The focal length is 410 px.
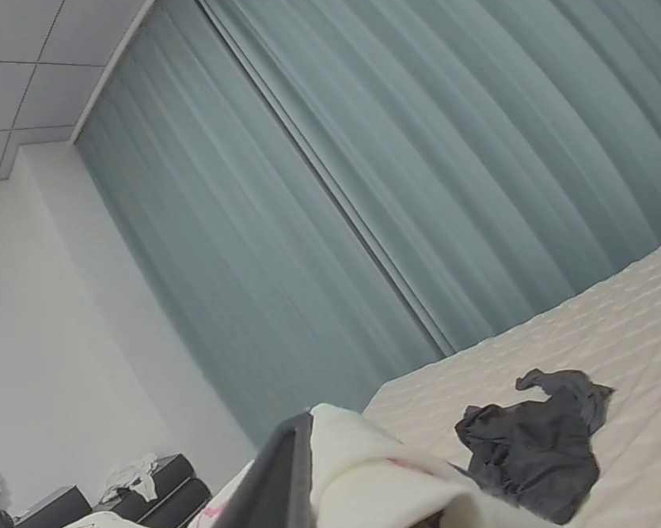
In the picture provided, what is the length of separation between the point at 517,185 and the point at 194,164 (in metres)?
1.720

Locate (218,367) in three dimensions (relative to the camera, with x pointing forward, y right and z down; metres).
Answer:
(2.650, -0.729, 0.694)

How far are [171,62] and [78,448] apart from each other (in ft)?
7.989

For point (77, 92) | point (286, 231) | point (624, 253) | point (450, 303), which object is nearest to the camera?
point (624, 253)

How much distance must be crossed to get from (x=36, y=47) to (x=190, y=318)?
6.374ft

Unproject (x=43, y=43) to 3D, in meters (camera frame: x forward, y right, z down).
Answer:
(1.791, -1.646, -1.219)

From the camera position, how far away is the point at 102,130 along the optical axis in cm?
258.7

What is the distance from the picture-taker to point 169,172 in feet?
7.764

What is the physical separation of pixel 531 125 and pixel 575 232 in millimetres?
456

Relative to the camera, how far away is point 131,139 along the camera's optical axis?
2.456m

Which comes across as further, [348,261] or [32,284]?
[32,284]

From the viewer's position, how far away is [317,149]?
187.6 cm

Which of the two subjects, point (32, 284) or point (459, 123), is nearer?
point (459, 123)

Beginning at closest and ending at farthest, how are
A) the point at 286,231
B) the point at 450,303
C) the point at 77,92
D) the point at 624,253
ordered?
the point at 624,253
the point at 450,303
the point at 286,231
the point at 77,92

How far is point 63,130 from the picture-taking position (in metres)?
2.592

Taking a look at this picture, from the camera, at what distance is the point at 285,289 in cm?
220.3

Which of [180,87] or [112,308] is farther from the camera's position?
[112,308]

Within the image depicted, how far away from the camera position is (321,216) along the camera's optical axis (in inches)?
77.47

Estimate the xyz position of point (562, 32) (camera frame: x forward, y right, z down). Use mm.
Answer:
(1273, 893, -840)

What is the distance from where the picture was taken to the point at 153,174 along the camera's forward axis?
8.000 ft

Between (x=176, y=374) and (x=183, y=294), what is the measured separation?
1.761ft

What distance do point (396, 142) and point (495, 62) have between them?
528 millimetres

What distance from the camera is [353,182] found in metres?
1.849
